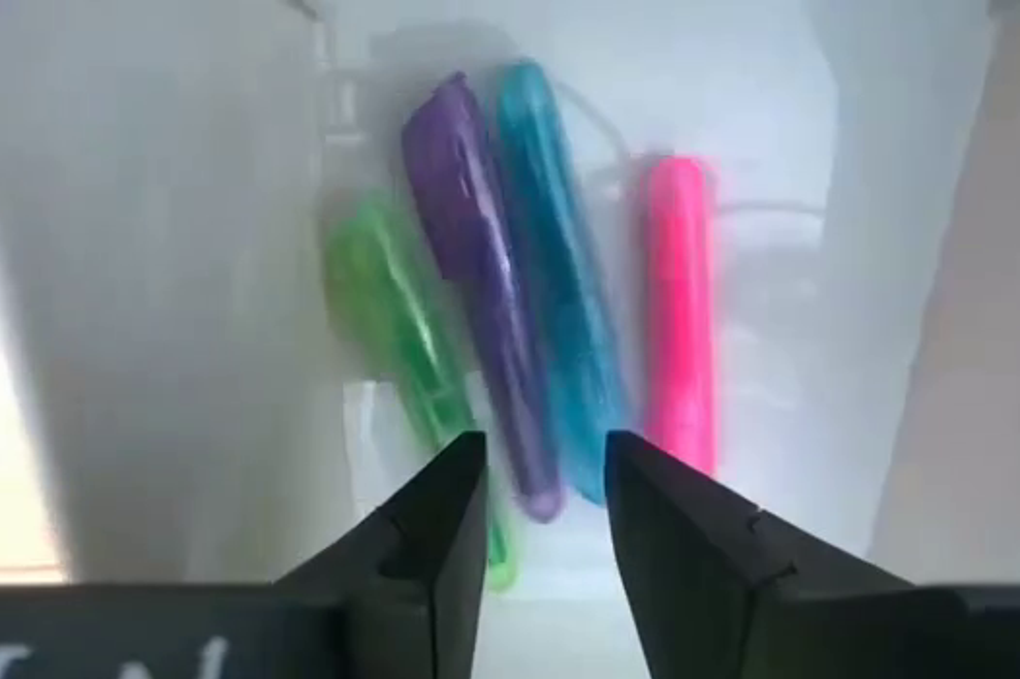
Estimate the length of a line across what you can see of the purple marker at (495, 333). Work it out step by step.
Physical size ≈ 8.6 cm
Endpoints: (432, 97), (546, 520)
Size in the image = √((546 - 432)² + (520 - 97)²) = 438 px
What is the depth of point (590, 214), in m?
0.118
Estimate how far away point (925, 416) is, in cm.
13.9
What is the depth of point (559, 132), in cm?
10.7
